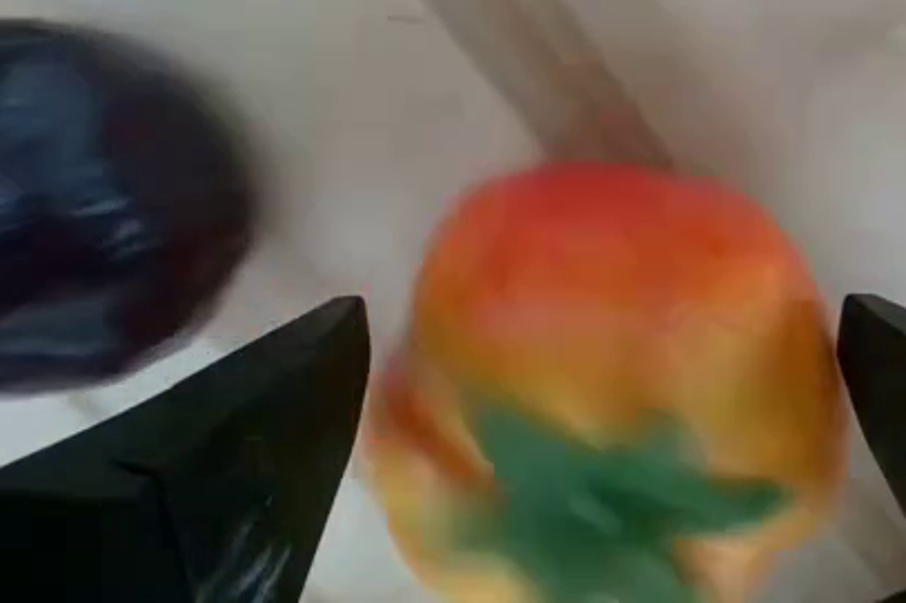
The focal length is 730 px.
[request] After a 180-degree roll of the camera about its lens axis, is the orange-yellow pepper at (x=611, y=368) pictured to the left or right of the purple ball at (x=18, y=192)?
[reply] Left.
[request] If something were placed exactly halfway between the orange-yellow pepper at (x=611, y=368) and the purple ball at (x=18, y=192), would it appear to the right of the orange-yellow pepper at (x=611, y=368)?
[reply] No.
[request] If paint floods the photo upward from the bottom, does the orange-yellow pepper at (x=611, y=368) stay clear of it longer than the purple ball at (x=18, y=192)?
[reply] No.
